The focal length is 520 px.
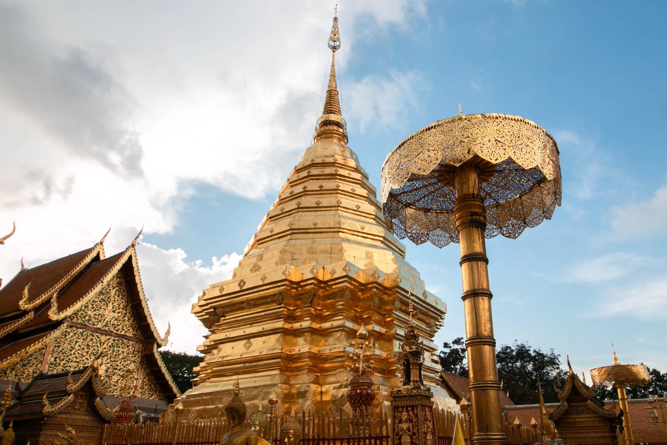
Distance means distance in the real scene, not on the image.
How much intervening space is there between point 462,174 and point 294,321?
504 centimetres

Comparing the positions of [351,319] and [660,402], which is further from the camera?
[660,402]

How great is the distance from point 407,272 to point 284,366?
141 inches

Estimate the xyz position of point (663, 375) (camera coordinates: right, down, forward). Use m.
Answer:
(19.00, 8.85, 29.78)

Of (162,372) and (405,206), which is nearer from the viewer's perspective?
(405,206)

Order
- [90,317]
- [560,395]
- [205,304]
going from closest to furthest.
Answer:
[560,395] → [205,304] → [90,317]

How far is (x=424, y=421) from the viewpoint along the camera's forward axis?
5027 millimetres

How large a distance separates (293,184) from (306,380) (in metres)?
6.13

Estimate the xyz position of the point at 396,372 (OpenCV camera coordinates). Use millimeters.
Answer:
(1173, 2806, 9656)

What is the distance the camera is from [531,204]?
768 cm

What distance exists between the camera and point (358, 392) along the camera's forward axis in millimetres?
6180

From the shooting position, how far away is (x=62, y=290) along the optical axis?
14.7 m

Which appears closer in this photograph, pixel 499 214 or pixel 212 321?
pixel 499 214

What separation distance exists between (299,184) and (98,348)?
6.79 meters

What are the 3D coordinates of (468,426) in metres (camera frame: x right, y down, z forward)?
(1.63, 2.46, 6.23)

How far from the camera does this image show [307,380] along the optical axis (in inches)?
356

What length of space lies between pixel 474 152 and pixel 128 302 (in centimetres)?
1234

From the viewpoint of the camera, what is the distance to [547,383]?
1271 inches

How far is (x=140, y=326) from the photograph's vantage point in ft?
49.2

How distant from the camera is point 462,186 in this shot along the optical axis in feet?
21.0

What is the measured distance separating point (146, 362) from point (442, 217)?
1027 cm

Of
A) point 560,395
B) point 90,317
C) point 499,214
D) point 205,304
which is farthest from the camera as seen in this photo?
point 90,317

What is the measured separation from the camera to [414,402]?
16.7 feet
